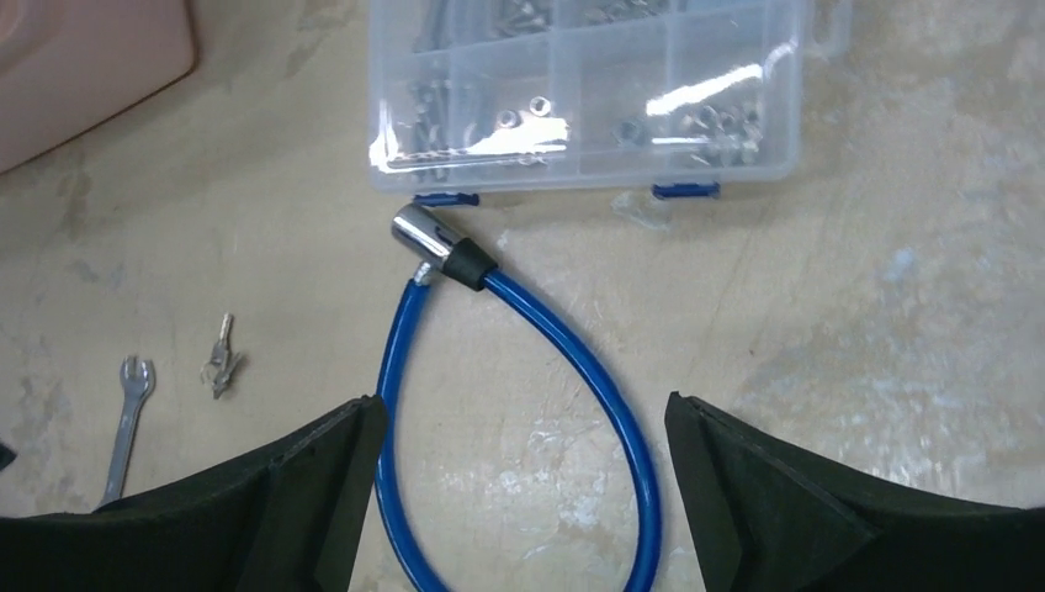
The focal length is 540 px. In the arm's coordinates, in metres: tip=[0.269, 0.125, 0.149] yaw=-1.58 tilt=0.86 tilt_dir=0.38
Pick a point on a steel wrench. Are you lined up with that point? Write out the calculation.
Steel wrench: pixel (136, 370)
Spot straight below the gripper: (636, 347)
Gap right in the picture ≈ -0.396 m
Gap up in the picture ≈ -0.037 m
Picture right, in the arm's axes = (cos(yaw), sin(yaw)) = (cos(-1.58), sin(-1.58)) = (-0.009, -1.000)
Picture up, in the arm's axes = (-sin(yaw), cos(yaw)) = (1.000, -0.009)
Move = gap right · picture right + gap up · picture up = -0.396 · (-0.009, -1.000) + (-0.037) · (1.000, -0.009) = (-0.033, 0.396) m
Goal = tip + move = (0.269, 0.125) + (-0.033, 0.396) = (0.236, 0.521) m
Length of the move = √((-0.033)² + 0.396²) = 0.397 m
Lined up (within 0.02 m)? 0.397 ≥ 0.02, so no
